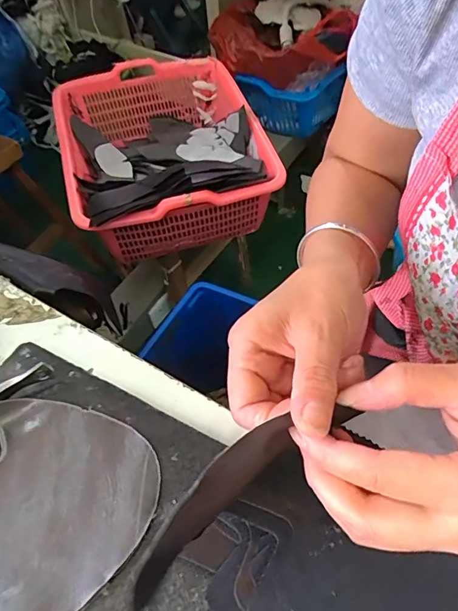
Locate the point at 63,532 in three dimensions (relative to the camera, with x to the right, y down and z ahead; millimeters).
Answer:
(-114, 158, 301)

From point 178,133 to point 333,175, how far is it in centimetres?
79.5

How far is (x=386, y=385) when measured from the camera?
0.592 ft

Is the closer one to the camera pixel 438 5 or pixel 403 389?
pixel 403 389

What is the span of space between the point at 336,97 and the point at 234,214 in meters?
0.874

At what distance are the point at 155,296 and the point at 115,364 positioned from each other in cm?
66.6

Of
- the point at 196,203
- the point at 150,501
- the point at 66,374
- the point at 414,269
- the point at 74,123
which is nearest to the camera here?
the point at 414,269

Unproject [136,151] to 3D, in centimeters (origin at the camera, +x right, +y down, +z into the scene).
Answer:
(-20.5, -34.3, 101.4)

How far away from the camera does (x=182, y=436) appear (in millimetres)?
338

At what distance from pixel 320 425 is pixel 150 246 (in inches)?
28.69

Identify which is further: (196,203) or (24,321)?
(196,203)

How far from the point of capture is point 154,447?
0.333m

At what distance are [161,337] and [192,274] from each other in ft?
1.225

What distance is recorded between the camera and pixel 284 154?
1.477 metres

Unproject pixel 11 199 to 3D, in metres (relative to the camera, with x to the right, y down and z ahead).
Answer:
(-0.542, -0.263, 1.149)

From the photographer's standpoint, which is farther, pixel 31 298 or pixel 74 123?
pixel 74 123

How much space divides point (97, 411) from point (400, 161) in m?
0.314

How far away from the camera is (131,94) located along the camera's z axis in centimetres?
109.6

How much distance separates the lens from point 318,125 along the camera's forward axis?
4.736ft

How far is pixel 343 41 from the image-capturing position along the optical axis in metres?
1.375

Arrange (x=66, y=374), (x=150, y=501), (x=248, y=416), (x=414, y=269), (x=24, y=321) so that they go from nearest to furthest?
1. (x=248, y=416)
2. (x=414, y=269)
3. (x=150, y=501)
4. (x=66, y=374)
5. (x=24, y=321)

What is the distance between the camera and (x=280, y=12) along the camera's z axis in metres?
1.420

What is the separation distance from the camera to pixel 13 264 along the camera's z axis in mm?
500
